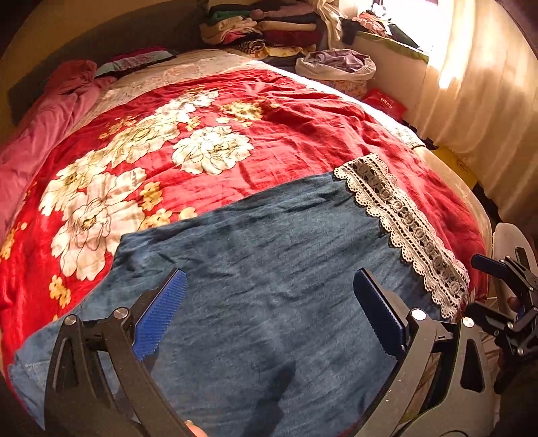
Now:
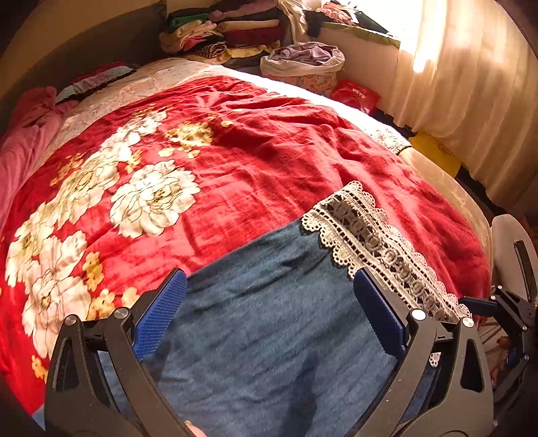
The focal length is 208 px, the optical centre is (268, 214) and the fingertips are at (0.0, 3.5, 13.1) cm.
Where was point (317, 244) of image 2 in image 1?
[344, 187]
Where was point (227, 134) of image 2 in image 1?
[275, 113]
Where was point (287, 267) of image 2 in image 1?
[322, 198]
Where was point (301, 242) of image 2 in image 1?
[333, 184]
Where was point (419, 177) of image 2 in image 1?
[426, 166]
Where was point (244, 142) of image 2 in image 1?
[289, 121]
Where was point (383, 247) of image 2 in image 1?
[392, 198]
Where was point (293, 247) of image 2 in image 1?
[327, 186]
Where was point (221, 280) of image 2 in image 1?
[272, 201]
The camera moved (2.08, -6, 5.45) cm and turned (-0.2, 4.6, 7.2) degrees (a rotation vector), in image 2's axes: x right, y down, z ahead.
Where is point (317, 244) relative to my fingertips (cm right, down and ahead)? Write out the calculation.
Same point in image 1: (344, 187)
Lens distortion: small
Without the rotation = (344, 187) rotated by (0.2, -4.6, -7.2) degrees = (322, 179)
Parallax in y = 179 − 244 = -65 px
Pixels from centre = 179 − 214 = -35 px
Depth = (focal length × move down − pixels from centre × move ahead) / parallax = (208 × (-6) − (-35) × 5.45) / (-65) = (-1248 − (-190.75)) / (-65) = -1057.25 / (-65) = 16.3 cm
Right of the camera = (x − centre x) × depth / focal length = (317 − 268) × 16.3 / 208 = 3.8 cm
Down from the camera = (y − centre y) × depth / focal length = (244 − 214) × 16.3 / 208 = 2.4 cm
Offset = (right, down, depth) − fingertips = (3.8, 2.4, 16.3) − (0.0, 3.5, 13.1) = (3.8, -1.1, 3.2) cm
Between the fingers? no
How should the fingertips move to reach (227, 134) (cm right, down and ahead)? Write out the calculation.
Same point in image 1: (275, 113)
Lens distortion: too large to triangulate
Depth ≈ 26.2 cm
Right of the camera ≈ -5.5 cm
Down from the camera ≈ -10.7 cm
Offset = (right, down, depth) − fingertips = (-5.5, -10.7, 26.2) − (0.0, 3.5, 13.1) = (-5.5, -14.2, 13.1) cm
Between the fingers? no
